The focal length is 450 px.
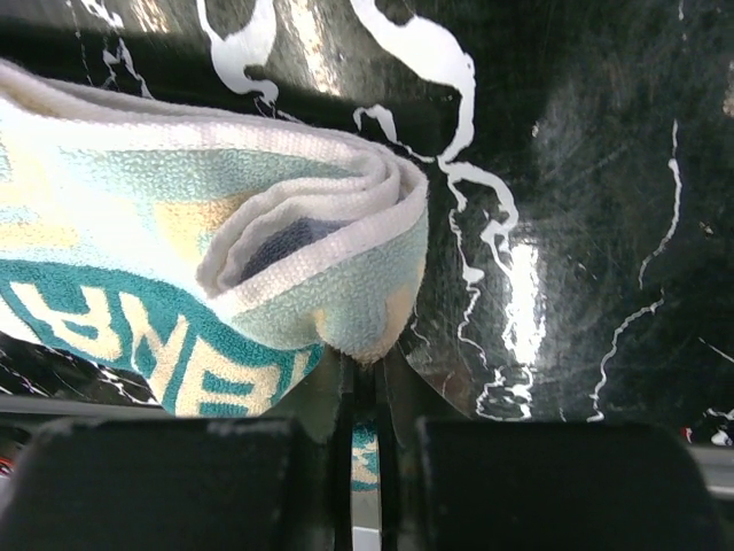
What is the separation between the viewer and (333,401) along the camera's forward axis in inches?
3.43

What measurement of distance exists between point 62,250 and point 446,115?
0.14m

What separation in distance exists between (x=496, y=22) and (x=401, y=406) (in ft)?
0.27

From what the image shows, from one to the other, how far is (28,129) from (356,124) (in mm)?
81

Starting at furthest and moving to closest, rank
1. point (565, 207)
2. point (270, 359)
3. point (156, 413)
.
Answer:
point (156, 413), point (270, 359), point (565, 207)

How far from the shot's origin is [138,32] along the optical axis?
112 millimetres

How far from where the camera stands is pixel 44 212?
0.14 metres

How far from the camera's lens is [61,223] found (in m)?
0.14

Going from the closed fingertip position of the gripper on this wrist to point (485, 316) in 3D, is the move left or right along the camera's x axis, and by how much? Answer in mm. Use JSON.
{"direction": "right", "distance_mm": 42}

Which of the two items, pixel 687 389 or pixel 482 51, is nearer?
pixel 482 51

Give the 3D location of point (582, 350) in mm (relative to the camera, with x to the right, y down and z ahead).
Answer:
(77, 26, 163)

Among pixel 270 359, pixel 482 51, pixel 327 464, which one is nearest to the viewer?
pixel 327 464

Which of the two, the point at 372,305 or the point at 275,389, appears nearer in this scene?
the point at 372,305

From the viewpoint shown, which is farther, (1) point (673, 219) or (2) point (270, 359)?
(2) point (270, 359)

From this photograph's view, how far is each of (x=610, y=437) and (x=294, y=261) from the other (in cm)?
7.9

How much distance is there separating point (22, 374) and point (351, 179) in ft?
0.95

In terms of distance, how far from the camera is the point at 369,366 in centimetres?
11.5

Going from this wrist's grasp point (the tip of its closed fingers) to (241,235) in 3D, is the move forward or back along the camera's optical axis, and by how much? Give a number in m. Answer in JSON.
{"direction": "back", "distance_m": 0.031}

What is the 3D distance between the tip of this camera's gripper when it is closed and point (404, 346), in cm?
3.7

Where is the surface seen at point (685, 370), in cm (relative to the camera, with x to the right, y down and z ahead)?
(11.3, 3.2, 16.0)

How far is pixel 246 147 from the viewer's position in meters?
0.11

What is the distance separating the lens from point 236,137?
10.5 centimetres

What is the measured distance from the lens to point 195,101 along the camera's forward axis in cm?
12.3

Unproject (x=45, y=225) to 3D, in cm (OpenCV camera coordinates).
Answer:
(-10.7, -1.8, 14.6)

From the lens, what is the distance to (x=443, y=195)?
0.422ft

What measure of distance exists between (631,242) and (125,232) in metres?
0.15

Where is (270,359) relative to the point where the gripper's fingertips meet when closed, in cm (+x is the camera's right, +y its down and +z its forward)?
(-3.3, 0.8, 0.4)
